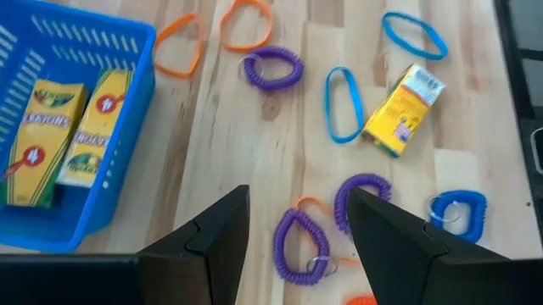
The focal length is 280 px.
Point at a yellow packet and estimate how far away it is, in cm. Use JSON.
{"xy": [55, 105], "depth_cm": 20.5}
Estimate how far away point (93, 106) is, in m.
0.20
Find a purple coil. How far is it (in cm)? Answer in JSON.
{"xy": [268, 52], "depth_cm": 25.6}
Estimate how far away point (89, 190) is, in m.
0.21
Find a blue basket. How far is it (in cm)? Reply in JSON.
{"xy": [63, 42], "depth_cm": 21.3}
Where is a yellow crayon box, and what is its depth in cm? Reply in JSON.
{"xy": [393, 124], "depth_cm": 24.1}
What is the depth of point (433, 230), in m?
0.07
